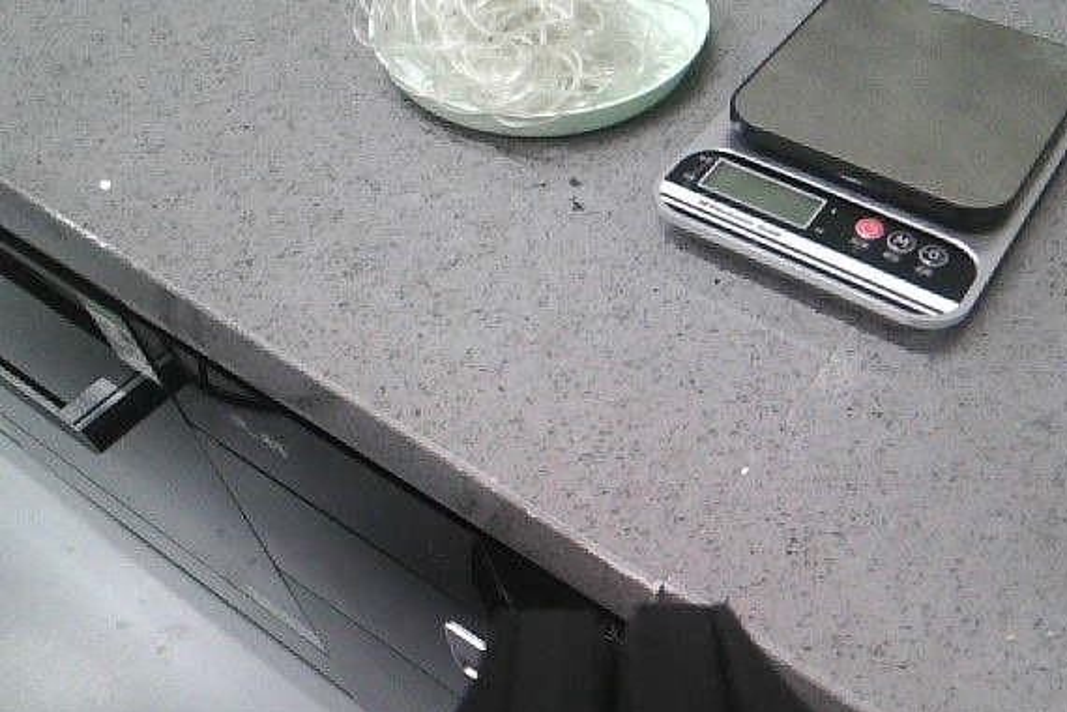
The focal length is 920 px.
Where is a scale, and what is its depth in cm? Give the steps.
Pixel: (880, 167)
Edge pixels: (745, 81), (1033, 208)
Size in pixels = sqrt((1033 - 745)^2 + (208 - 81)^2) = 315 px
Real size ≈ 14.2 cm
Depth = focal length * real size / size in pixels = 920 * 14.2 / 315 = 41.5 cm
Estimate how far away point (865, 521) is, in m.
0.341
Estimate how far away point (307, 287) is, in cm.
41.2
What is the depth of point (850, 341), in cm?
39.2
